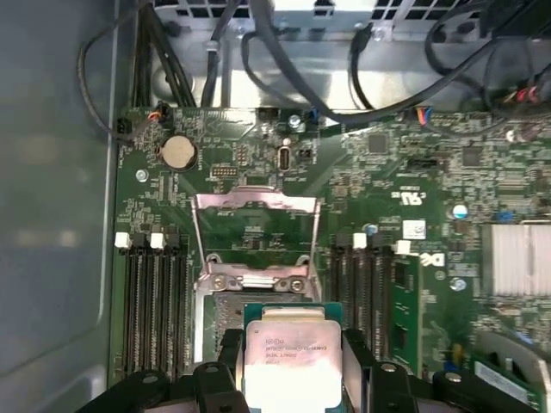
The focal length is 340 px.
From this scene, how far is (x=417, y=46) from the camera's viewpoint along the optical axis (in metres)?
0.23

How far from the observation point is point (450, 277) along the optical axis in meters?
0.21

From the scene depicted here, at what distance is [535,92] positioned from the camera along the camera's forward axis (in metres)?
0.20

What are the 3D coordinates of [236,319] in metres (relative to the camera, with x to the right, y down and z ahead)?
(-0.022, 0.065, 0.202)

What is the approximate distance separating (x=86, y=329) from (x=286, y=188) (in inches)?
5.47

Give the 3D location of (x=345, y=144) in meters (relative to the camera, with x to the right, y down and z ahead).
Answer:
(0.045, -0.041, 0.212)

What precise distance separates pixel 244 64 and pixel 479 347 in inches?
8.66

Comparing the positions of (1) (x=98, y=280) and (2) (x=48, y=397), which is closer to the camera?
(2) (x=48, y=397)

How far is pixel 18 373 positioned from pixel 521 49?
314 millimetres

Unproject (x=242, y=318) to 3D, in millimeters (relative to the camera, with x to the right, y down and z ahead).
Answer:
(-18, 64, 202)

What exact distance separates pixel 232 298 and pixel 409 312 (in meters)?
0.10

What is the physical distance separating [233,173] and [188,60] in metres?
0.09

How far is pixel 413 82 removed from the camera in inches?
8.96

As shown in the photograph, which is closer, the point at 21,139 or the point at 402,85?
the point at 21,139

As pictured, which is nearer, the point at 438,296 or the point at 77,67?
the point at 77,67

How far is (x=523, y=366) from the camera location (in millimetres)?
147

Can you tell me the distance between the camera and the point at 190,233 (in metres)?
0.21

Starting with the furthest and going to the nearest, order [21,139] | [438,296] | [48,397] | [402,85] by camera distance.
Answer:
1. [402,85]
2. [438,296]
3. [48,397]
4. [21,139]

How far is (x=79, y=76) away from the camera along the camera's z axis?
174 mm

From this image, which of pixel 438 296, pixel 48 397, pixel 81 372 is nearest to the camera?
pixel 48 397

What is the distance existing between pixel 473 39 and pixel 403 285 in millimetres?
177

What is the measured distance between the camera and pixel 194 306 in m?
0.21

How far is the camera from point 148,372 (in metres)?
0.11
